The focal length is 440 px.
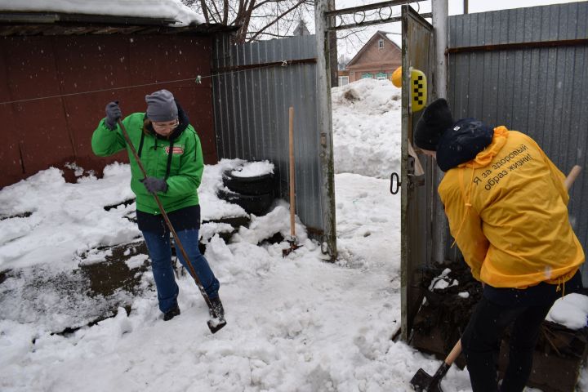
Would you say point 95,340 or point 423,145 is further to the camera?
point 95,340

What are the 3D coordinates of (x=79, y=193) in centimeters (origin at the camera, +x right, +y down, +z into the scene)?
(-272, -3, 564)

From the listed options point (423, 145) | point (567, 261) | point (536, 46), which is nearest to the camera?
point (567, 261)

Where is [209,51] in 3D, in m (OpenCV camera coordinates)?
(-1.39, -2.36, 7.29)

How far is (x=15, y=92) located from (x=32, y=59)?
48cm

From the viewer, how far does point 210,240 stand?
5.52m

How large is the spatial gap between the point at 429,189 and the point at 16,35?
5.20 metres

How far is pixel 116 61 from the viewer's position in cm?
636

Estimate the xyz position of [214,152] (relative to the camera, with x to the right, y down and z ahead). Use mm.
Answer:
(-1360, -746, 7590)

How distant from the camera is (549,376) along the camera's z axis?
3158 mm

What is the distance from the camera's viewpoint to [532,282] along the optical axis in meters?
2.27

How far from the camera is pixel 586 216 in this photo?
404 cm

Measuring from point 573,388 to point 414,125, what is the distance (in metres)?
2.27

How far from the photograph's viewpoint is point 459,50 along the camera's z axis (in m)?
4.38

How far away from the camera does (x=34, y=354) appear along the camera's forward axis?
12.4 ft

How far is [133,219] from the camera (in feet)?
17.7

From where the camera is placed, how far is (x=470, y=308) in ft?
11.4

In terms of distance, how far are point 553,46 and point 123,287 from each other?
476 centimetres

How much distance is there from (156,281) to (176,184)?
3.51ft

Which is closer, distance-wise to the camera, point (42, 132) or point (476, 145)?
point (476, 145)

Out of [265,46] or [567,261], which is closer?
[567,261]

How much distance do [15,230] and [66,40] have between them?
2.67 m

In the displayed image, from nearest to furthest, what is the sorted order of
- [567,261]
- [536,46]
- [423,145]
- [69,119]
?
[567,261]
[423,145]
[536,46]
[69,119]
